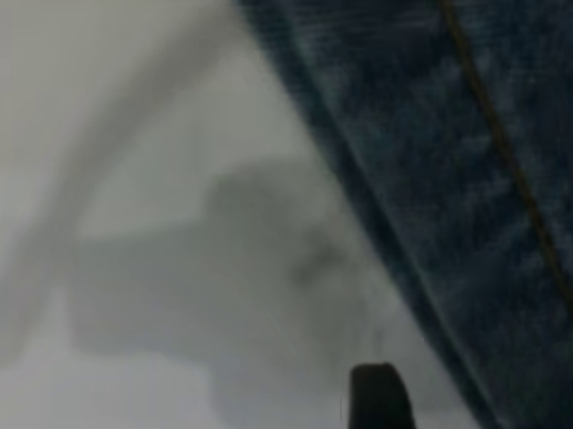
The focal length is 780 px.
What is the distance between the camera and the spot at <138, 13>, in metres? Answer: 0.110 metres.
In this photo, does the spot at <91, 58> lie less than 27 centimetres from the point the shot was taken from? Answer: Yes.
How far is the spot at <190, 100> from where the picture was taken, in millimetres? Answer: 116 millimetres.
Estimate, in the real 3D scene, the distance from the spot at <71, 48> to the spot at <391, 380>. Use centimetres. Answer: 6.7 centimetres.
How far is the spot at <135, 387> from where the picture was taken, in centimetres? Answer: 14.2 centimetres.
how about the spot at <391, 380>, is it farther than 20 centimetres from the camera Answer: No.
